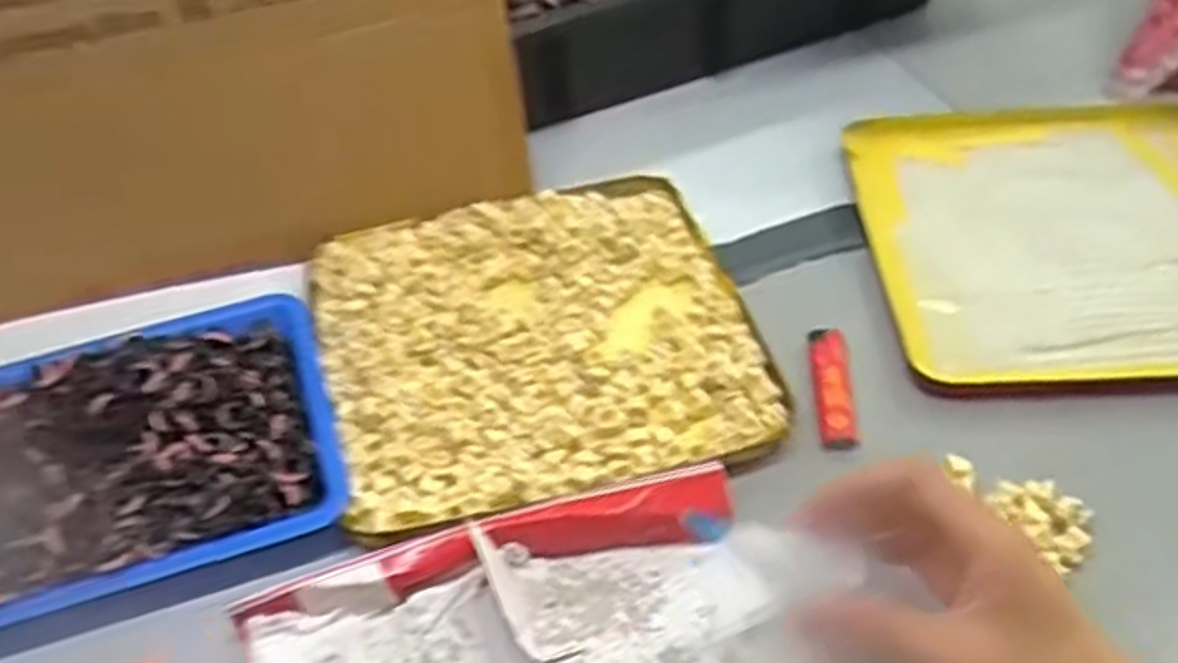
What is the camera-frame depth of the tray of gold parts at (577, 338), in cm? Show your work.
Edge pixels: (328, 390), (744, 301)
Real span across the line of sight ~ 24.3 cm
Span in pixels = sqrt((744 - 328)**2 + (390 - 301)**2) = 425 px
Focal length ~ 1040 px
Depth = focal length * real span / span in pixels = 1040 * 24.3 / 425 = 59.5 cm
